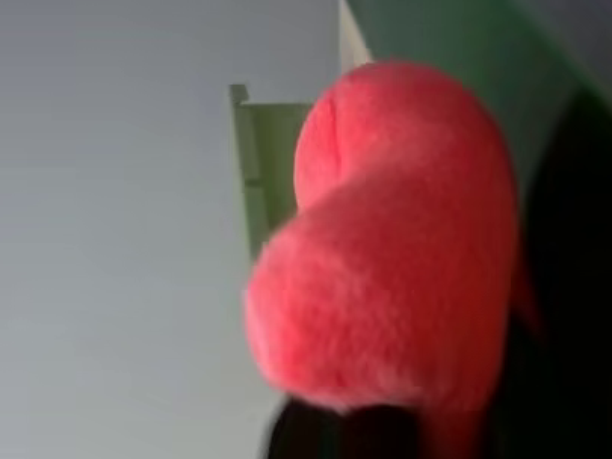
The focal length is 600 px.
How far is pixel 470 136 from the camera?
0.073 m

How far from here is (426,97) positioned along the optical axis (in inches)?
3.13

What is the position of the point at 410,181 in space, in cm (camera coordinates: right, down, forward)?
(1.1, -0.5, 6.3)

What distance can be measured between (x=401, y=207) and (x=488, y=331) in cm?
1.6

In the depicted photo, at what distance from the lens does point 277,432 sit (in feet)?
0.201

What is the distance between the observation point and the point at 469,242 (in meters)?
0.061

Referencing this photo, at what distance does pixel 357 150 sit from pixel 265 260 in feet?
0.080

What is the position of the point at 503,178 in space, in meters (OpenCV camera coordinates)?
(0.025, -0.006, 0.073)

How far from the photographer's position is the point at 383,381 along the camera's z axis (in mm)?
54

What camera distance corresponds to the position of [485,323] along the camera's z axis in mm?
59

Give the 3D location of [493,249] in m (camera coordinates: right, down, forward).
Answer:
(0.020, 0.002, 0.064)

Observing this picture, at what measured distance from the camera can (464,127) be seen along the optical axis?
74 millimetres

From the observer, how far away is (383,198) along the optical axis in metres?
0.061

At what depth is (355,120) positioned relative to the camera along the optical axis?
8.3cm

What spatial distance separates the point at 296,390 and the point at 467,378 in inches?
0.66
